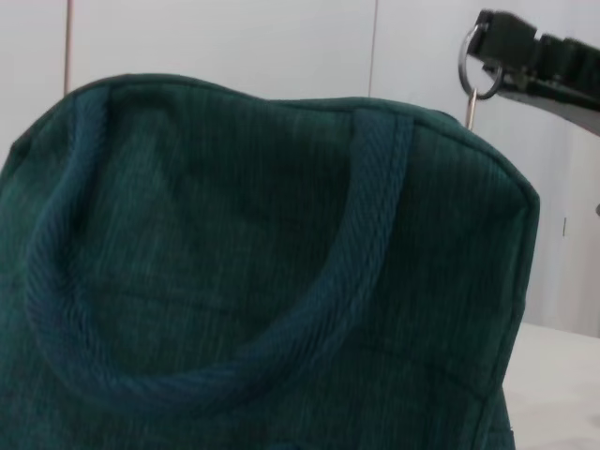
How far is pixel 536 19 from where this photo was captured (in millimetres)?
994

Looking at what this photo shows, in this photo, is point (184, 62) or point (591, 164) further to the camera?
point (591, 164)

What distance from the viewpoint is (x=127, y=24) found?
1.495ft

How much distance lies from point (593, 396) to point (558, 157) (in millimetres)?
716

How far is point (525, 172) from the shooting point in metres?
1.03

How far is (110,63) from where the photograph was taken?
0.45 meters

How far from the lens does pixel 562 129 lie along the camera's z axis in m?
1.13

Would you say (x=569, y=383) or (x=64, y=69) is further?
(x=569, y=383)

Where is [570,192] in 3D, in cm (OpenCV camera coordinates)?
(57.5, -7.3, 120.0)

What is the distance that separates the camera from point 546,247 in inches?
44.59

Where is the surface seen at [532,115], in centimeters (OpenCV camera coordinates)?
(42.5, -19.9, 102.5)

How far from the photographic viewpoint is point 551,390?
53.1 centimetres

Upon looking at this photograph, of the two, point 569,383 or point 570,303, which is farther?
point 570,303

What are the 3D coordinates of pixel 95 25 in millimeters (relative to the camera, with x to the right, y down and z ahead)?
(-151, -153, 437)

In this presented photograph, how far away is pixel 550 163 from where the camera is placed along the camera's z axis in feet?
3.63

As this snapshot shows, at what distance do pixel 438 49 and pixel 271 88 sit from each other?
320mm

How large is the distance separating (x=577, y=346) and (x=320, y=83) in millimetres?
462

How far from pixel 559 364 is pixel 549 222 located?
22.48 inches

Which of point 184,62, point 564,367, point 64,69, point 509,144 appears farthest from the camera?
point 509,144

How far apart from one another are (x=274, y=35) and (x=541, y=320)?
33.98 inches

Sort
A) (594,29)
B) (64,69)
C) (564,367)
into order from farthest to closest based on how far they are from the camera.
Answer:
(594,29) > (564,367) > (64,69)

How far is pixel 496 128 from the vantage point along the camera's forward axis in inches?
36.68

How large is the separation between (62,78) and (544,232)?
95.7 cm
